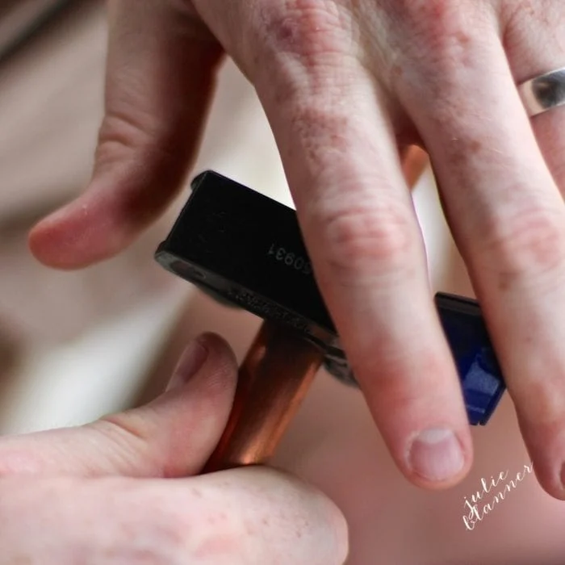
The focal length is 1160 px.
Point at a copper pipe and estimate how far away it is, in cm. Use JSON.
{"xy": [278, 378], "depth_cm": 25.8}
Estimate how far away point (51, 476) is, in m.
0.229
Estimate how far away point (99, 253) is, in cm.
27.0
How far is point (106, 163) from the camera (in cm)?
27.4
